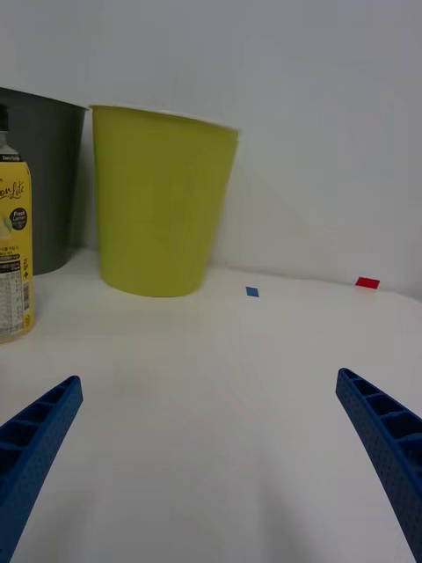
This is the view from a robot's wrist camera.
What's the actual width across the light green bin?
Answer:
17.1 centimetres
Give the depth of the yellow bottle relative to the camera.
Answer:
30.0 centimetres
